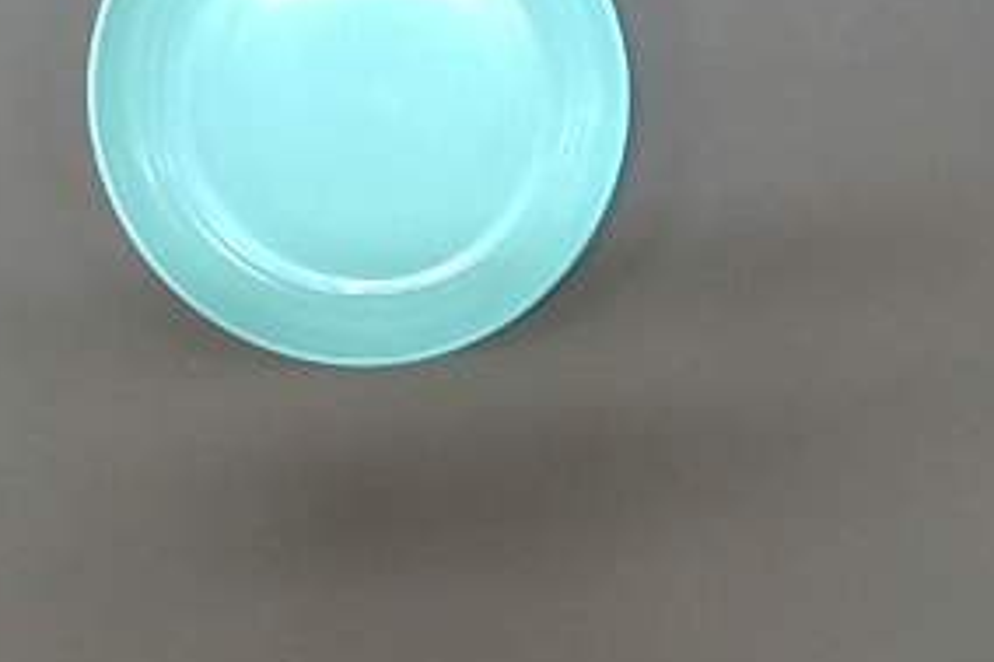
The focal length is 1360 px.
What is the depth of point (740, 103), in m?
0.520
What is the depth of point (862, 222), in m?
0.528
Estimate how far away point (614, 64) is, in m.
0.492
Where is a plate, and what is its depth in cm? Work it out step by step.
Position in the image: (358, 54)
Endpoints: (89, 92), (628, 92)
Apparent span = 628 - 89 = 539 px
Actual span ~ 19.7 cm
Depth = focal length * actual span / apparent span = 1360 * 19.7 / 539 = 49.7 cm
